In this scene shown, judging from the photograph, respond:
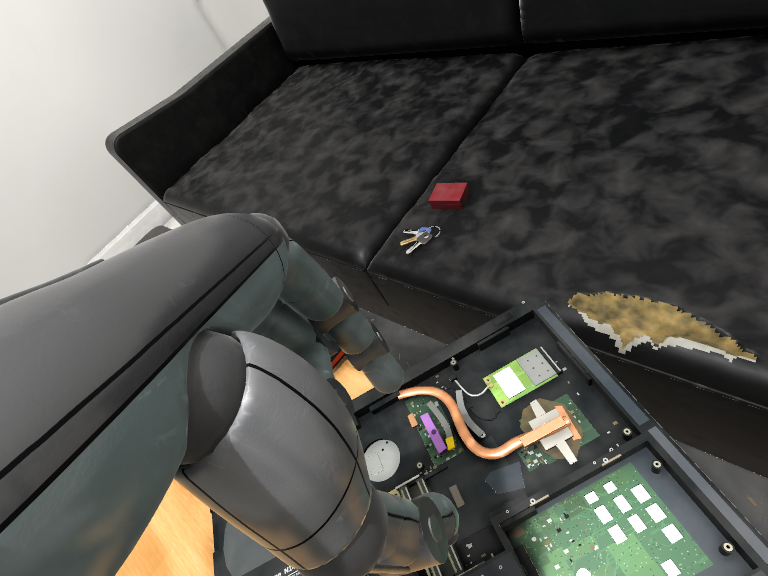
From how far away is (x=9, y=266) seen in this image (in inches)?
63.39

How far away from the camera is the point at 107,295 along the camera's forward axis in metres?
0.076

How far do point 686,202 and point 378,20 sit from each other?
0.857m

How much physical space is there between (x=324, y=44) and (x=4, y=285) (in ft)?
4.718

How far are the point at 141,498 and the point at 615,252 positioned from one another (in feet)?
2.017

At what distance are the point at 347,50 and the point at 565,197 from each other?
85.2 centimetres

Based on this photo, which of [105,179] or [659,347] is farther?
[105,179]

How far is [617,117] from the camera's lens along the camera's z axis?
72.8 cm

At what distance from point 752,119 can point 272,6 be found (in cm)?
122.0

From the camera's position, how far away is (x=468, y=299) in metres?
0.639

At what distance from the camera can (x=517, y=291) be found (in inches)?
23.44

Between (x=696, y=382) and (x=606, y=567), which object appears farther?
(x=696, y=382)

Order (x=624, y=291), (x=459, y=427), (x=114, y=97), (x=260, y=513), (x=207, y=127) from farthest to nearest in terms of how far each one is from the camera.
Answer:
(x=114, y=97), (x=207, y=127), (x=624, y=291), (x=459, y=427), (x=260, y=513)

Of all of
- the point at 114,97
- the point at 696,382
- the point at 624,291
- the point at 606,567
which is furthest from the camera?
the point at 114,97

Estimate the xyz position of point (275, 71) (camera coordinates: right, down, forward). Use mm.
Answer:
(-349, -697, 1424)

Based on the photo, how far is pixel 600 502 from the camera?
0.290 meters

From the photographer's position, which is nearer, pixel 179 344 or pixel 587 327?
pixel 179 344

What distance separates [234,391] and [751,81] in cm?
88.6

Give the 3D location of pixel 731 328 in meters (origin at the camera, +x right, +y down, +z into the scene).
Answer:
(0.365, 0.043, 0.465)

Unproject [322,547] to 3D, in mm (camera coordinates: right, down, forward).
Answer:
(-14, 58, 99)

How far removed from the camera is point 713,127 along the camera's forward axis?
25.12 inches

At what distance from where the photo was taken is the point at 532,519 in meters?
0.299

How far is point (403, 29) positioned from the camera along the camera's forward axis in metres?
1.067
